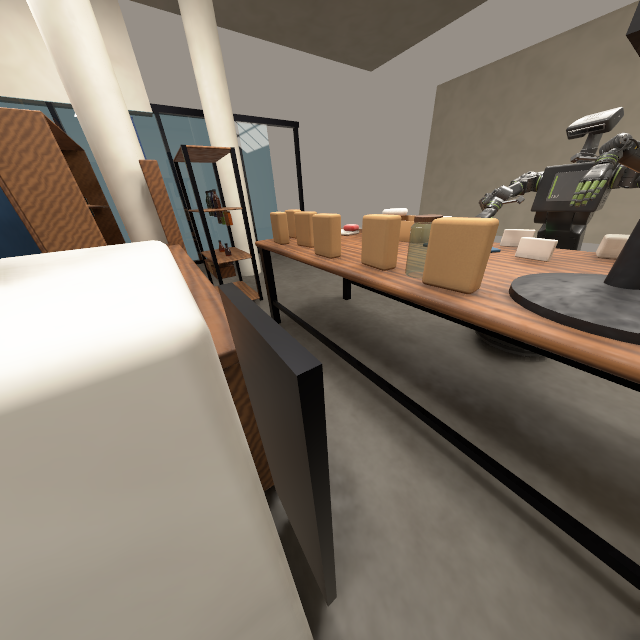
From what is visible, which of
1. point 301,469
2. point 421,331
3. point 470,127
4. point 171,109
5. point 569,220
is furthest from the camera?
point 470,127

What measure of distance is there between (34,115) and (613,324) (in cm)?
301.8

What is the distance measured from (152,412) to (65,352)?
48 millimetres

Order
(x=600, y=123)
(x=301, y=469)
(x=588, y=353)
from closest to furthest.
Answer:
(x=301, y=469), (x=588, y=353), (x=600, y=123)

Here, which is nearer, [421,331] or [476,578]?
[476,578]

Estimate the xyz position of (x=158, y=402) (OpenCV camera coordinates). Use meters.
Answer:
(-0.088, 0.045, 0.123)

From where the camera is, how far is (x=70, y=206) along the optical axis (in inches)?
67.38

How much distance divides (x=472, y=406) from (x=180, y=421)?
156.6cm

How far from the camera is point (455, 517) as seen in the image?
861 mm

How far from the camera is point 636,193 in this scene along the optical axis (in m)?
3.923

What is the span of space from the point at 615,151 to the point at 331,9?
4348 millimetres

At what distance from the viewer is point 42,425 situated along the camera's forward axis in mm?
98

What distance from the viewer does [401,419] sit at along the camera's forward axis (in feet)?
4.083

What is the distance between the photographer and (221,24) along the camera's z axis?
10.623 feet

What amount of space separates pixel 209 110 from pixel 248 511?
4021 millimetres

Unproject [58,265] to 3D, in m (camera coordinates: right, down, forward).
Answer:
(-0.285, -0.059, 0.246)

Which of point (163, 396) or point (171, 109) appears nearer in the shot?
point (163, 396)

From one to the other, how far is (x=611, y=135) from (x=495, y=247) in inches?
223.39

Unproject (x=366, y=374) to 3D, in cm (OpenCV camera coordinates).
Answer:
(25.3, 29.7, 122.7)

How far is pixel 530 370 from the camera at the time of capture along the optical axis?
4.984 ft

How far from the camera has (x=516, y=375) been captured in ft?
4.875

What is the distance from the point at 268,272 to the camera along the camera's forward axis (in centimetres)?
201.1
